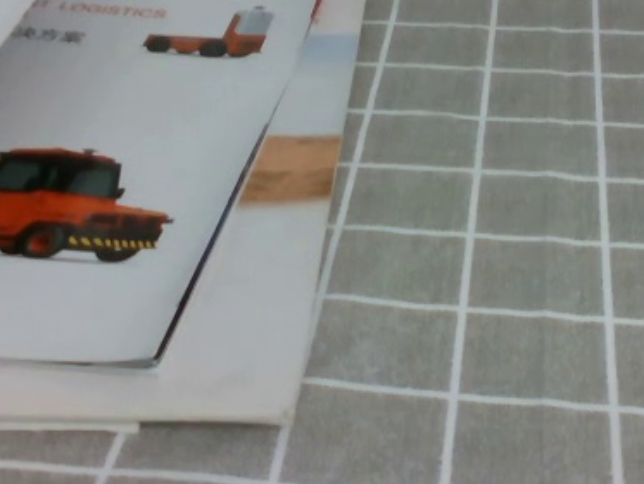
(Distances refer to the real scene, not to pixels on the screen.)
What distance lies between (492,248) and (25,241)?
0.542 feet

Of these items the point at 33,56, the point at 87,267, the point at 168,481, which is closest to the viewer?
the point at 168,481

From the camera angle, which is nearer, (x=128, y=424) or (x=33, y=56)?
(x=128, y=424)

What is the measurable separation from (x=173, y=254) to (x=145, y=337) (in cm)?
4.0

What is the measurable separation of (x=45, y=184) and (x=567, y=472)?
0.22 m

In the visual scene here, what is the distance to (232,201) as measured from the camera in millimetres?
391

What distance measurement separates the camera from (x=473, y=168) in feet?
1.33

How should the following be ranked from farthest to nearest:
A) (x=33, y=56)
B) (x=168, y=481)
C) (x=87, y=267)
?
1. (x=33, y=56)
2. (x=87, y=267)
3. (x=168, y=481)

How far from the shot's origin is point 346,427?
312 mm

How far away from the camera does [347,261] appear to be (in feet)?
1.20

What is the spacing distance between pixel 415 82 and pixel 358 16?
0.06 meters

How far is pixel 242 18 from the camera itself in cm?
49.5

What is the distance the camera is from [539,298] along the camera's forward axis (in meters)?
0.35

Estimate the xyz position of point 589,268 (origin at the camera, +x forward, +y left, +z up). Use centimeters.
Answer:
(36.0, -9.3, -0.9)

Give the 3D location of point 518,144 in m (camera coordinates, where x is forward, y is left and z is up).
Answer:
(0.416, -0.079, 0.039)

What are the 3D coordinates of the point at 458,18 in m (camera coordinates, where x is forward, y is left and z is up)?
(0.492, -0.064, 0.105)

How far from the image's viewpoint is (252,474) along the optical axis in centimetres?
30.1

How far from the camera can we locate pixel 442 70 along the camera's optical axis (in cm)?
45.9

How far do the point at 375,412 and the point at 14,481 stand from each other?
4.13 inches

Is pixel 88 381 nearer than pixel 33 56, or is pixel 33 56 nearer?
pixel 88 381

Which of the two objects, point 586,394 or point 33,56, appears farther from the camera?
point 33,56

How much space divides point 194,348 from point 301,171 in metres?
0.10

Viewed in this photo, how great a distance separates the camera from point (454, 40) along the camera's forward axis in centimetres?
47.7
